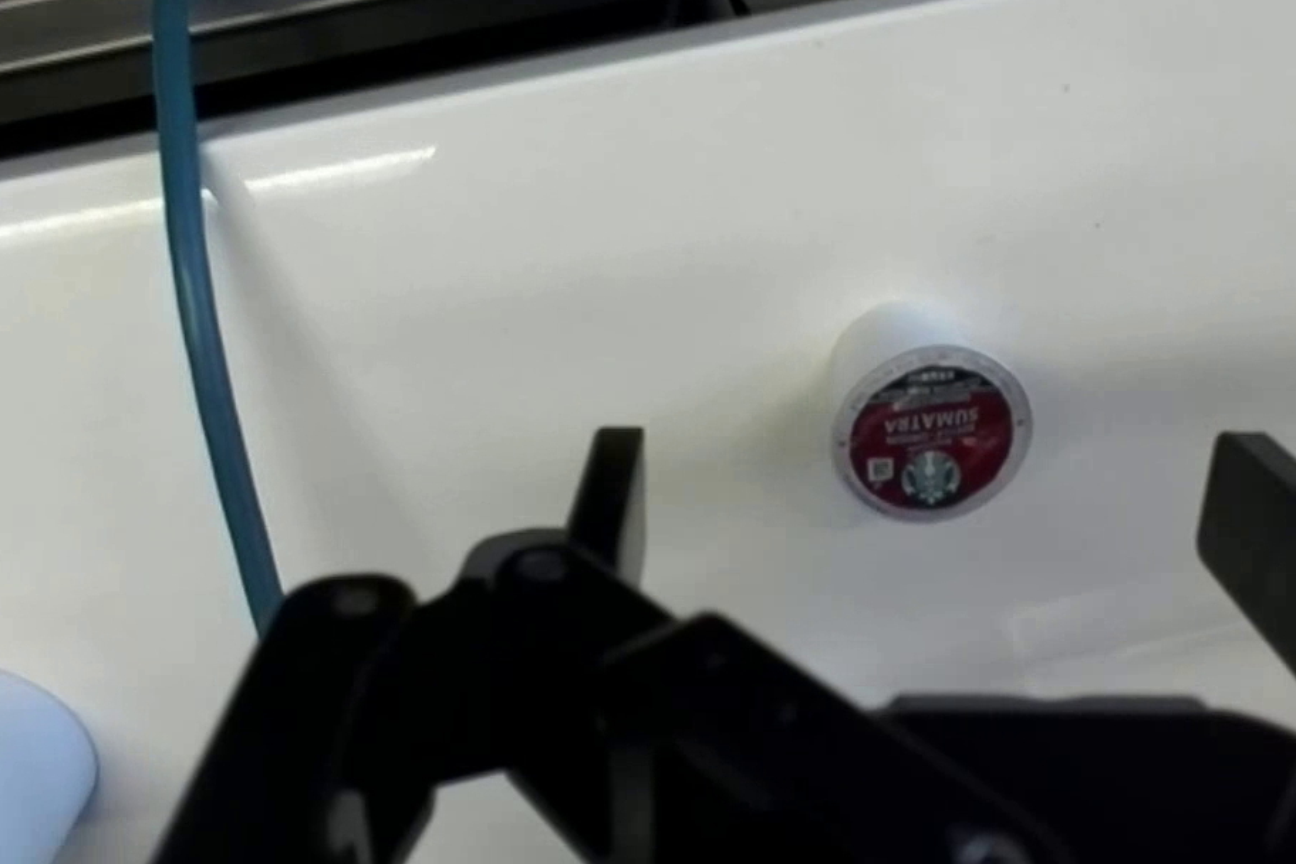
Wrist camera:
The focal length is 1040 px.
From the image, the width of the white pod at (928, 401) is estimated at 5.7 cm.
